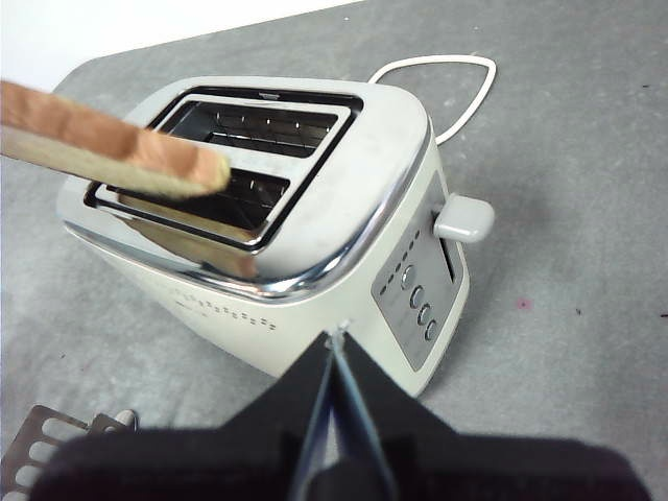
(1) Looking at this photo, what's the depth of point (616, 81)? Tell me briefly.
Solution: Point (616, 81) sits 46.2 centimetres from the camera.
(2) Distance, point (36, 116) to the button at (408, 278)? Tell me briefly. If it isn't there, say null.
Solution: Between point (36, 116) and the button at (408, 278), the distance is 18.7 centimetres.
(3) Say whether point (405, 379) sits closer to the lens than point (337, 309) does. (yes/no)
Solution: No
